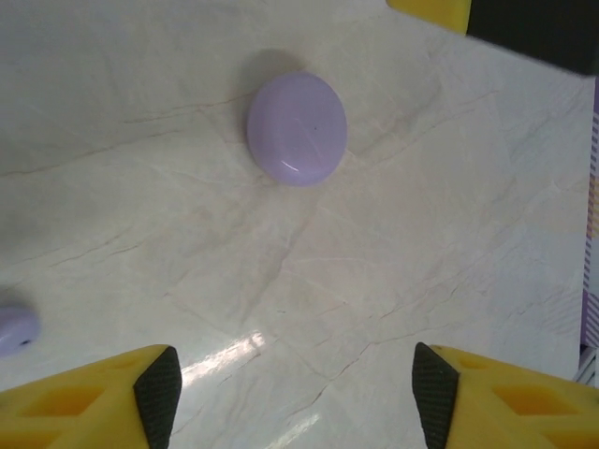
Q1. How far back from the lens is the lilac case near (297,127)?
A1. 6.0in.

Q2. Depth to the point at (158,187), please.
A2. 5.6in.

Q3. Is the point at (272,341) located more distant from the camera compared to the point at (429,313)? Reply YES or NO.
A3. NO.

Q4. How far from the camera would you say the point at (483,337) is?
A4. 12.7in.

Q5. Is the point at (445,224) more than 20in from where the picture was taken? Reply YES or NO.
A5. NO.

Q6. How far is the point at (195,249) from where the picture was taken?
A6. 6.0in.

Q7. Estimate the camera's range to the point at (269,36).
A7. 6.4in.

